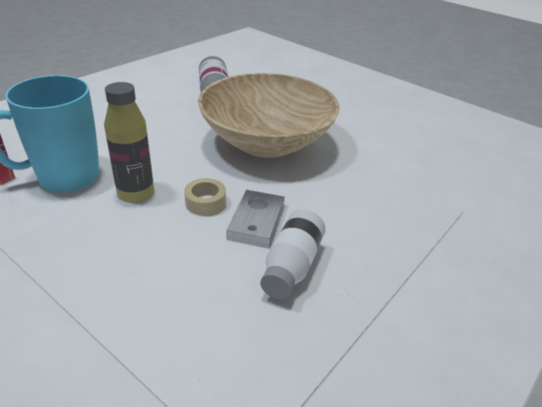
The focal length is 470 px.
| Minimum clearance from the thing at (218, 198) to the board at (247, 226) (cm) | 1.9 |
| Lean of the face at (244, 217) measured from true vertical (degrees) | 90 |
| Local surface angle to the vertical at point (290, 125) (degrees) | 50 |
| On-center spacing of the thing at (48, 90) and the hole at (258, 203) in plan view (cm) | 24.8 |
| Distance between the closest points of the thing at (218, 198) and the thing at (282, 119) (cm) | 5.7 |
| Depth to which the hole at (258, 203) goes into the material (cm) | 0.4 |
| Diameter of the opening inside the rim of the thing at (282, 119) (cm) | 18.2 |
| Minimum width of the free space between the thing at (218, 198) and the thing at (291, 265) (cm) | 8.5 |
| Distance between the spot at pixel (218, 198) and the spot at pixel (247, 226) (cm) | 5.4 |
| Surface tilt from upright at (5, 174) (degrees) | 0 |
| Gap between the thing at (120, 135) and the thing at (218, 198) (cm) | 4.2 |
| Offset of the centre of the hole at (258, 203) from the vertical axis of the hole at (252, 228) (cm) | 4.5 |
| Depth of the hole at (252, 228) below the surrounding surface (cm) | 0.4 |
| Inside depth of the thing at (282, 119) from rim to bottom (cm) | 6.2 |
